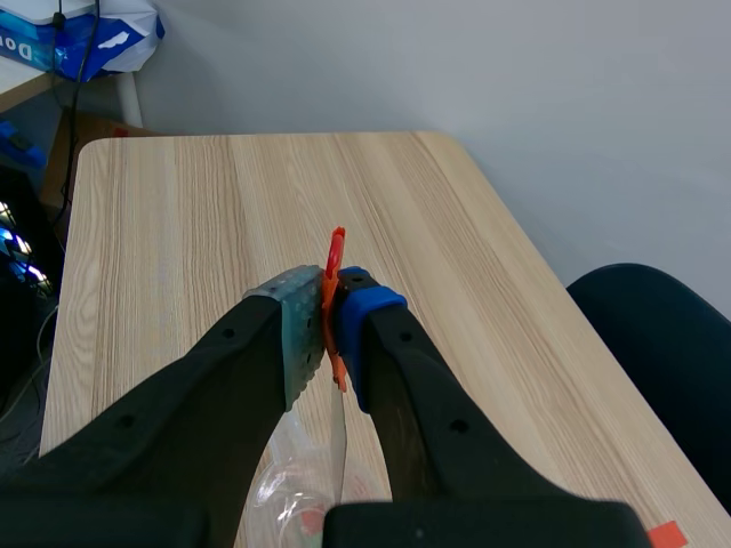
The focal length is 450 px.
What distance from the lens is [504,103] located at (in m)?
0.73

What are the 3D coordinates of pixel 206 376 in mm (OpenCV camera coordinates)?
(-28, 17, 75)

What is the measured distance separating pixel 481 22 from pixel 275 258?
47.3 centimetres

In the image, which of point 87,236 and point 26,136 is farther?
point 26,136

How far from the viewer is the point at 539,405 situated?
472 millimetres

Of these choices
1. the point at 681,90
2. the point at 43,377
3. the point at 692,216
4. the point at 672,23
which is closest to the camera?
the point at 672,23

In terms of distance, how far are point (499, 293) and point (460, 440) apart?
526 mm

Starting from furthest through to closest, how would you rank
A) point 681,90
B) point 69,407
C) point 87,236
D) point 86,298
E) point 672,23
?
1. point 681,90
2. point 672,23
3. point 87,236
4. point 86,298
5. point 69,407

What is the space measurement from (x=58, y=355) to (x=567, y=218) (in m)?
0.81

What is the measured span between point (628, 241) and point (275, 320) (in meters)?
0.90

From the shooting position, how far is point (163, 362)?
43.1 centimetres

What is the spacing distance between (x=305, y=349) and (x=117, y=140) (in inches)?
25.73

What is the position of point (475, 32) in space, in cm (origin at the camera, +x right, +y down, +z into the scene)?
(15.8, -36.6, 67.7)

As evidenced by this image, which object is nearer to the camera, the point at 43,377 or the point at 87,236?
the point at 87,236

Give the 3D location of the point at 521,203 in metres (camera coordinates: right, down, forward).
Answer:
(0.282, -0.129, 0.846)

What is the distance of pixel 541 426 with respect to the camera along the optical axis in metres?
0.46

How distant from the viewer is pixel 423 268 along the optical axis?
57.3 centimetres

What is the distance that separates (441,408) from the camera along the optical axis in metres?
0.07

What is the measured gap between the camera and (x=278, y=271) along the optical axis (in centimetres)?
52.9

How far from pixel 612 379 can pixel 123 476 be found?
558mm

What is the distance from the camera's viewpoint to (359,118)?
0.82m

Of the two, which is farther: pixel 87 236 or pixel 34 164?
pixel 34 164

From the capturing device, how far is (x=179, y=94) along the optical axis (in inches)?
34.98
